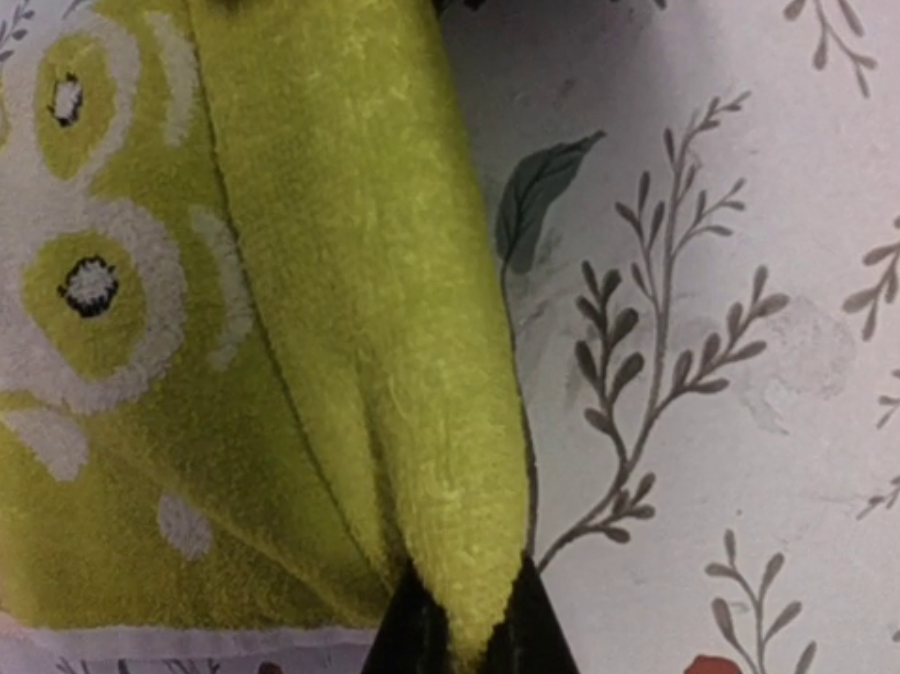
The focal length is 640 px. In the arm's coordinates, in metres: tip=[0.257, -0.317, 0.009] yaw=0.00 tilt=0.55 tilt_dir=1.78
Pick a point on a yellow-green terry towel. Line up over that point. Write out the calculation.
Yellow-green terry towel: at (194, 371)
Going straight down, the gripper lands at: (469, 576)
Offset right in the picture ≈ -0.044 m
Offset up in the picture ≈ 0.033 m
Picture right, in the arm's axes = (cos(yaw), sin(yaw)) = (cos(0.00), sin(0.00)) = (1.000, 0.000)
Picture up, in the arm's axes = (-sin(yaw), cos(yaw)) = (0.000, 1.000)
Move = offset right * picture right + offset up * picture up = -0.044 * (1.000, 0.000) + 0.033 * (0.000, 1.000) = (-0.044, 0.033) m
New position = tip + move = (0.257, -0.317) + (-0.044, 0.033) = (0.213, -0.284) m
Distance to move = sqrt((-0.044)^2 + 0.033^2) = 0.055 m
Already lined up (within 0.02 m)? 0.055 >= 0.02, so no
